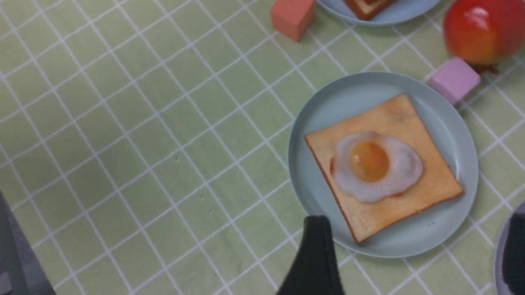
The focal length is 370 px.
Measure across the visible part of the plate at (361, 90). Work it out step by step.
Physical span ≈ 19.2 cm
Edges: (313, 95), (454, 231)
Span in pixels = √((454 - 313)² + (231 - 95)²) = 196 px
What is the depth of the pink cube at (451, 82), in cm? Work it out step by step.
Physical span ≈ 3.9 cm
Edges: (441, 94), (468, 65)
Span in pixels = √((468 - 441)² + (94 - 65)²) = 40 px
Distance from the camera = focal length × physical span / span in pixels = 370 × 3.9 / 40 = 36.1 cm
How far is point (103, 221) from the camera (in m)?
0.387
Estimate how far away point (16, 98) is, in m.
0.430
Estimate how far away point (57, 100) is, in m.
0.428
